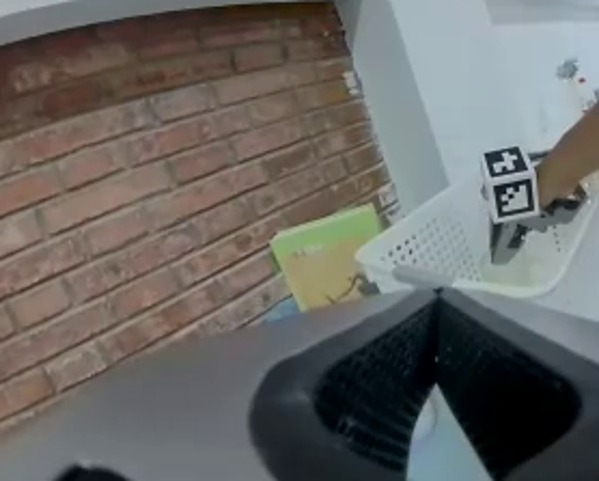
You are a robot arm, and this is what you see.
[request] distance camera the point at <371, 197>
[centimeters] Return JSON.
[reply] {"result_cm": 81.5}
[request] Is the camera closer to the point at <199, 143> than to the point at <481, 199>? Return JSON.
[reply] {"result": false}
[request] What depth does the camera see the point at <309, 48> at (centimeters)? Return JSON.
[reply] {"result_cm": 69.3}
[request] Tell me how far into the scene the point at <210, 102> sits, measured from the camera. [centimeters] Return JSON.
[reply] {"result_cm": 63.5}
[request] What is the distance between the point at <229, 106> and the point at <309, 48>, measured point to point (centimeters)? Return JSON.
[reply] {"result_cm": 23.7}
